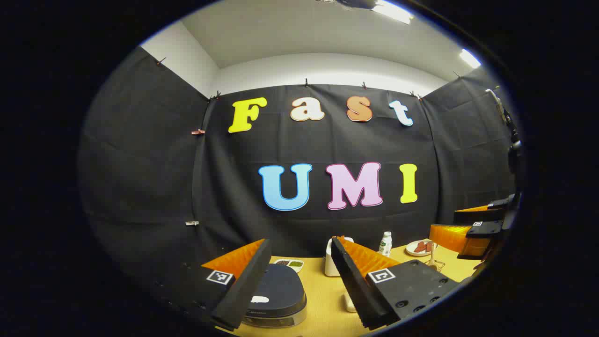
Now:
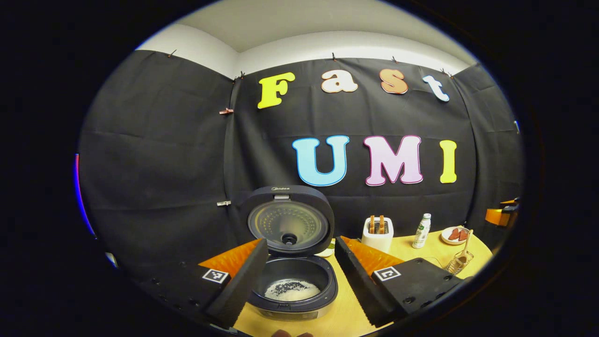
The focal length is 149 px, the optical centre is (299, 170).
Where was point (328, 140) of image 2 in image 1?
[293, 168]
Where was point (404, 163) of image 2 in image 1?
[364, 188]
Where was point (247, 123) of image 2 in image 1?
[217, 146]
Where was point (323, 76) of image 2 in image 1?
[293, 103]
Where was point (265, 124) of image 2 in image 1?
[234, 149]
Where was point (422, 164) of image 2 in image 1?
[382, 188]
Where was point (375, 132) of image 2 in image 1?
[336, 160]
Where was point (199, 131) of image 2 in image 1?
[172, 149]
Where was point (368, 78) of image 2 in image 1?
[336, 106]
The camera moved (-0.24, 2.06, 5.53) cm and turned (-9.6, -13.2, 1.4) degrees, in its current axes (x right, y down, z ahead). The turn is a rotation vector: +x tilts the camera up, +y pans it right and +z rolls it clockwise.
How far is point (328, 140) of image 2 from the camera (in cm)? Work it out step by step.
Same point in image 1: (293, 168)
Lens distortion: small
Corrected for the turn = (293, 168) rotated by (9.6, 13.2, -1.4) degrees = (328, 142)
Shift in y = 142 - 140 = 2 px, too small to triangulate
Estimated depth ≈ 83.5 cm
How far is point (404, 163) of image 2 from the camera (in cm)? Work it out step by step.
Same point in image 1: (364, 188)
Lens distortion: too large to triangulate
Estimated depth ≈ 69.4 cm
